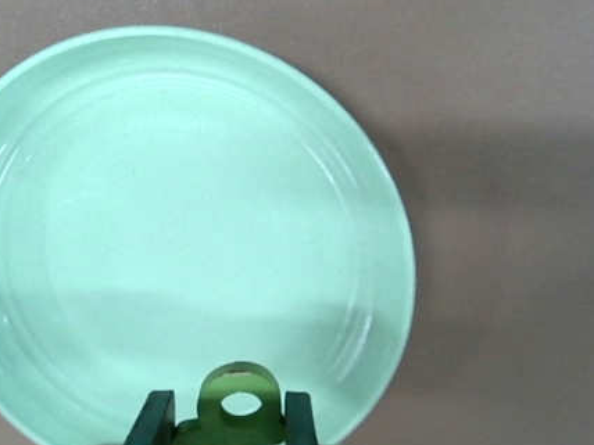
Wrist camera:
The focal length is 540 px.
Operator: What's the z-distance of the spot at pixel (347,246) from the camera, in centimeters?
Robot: Around 22.7 centimeters.
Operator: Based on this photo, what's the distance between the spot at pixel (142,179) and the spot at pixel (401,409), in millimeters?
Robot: Estimated: 159 millimeters.
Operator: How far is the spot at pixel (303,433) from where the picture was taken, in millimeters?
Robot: Depth: 134 millimeters.
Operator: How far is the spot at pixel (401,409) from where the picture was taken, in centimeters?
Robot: Approximately 25.3 centimeters.
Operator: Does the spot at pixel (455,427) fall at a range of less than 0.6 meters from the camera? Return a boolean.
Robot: true
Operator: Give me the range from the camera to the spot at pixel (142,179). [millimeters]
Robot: The camera is 224 millimeters from the spot at pixel (142,179).
